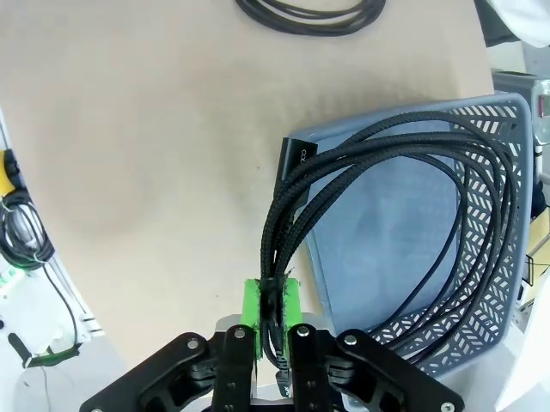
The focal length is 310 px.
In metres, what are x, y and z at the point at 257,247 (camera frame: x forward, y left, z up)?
(0.348, 0.019, -0.039)

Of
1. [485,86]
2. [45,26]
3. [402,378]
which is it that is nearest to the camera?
[402,378]

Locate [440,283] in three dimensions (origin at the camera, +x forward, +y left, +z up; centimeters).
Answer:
(39.1, -23.6, -10.1)

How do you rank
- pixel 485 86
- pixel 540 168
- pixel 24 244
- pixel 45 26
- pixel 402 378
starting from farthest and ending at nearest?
pixel 540 168 → pixel 24 244 → pixel 485 86 → pixel 45 26 → pixel 402 378

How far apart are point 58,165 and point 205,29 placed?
21.9 cm

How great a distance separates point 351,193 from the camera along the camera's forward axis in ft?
1.095

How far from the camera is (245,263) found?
13.89 inches

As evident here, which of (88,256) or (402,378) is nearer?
(402,378)

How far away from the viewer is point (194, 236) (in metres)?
0.335

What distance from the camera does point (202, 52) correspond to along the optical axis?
27.1cm

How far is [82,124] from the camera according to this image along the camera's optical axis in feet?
0.915

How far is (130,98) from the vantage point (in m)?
0.277

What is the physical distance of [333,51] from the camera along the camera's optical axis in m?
0.283

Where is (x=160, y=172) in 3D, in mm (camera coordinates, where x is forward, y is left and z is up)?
(308, 119, 42)

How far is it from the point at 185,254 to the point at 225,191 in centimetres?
8.8

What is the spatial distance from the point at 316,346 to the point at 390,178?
0.278m

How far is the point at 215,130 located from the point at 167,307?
22.5cm

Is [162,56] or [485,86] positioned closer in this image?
[162,56]

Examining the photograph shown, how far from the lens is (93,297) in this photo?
0.348 meters

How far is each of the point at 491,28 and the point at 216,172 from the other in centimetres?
40.5

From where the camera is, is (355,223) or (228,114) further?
(355,223)

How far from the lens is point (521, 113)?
19.8 cm

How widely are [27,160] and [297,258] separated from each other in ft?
1.142
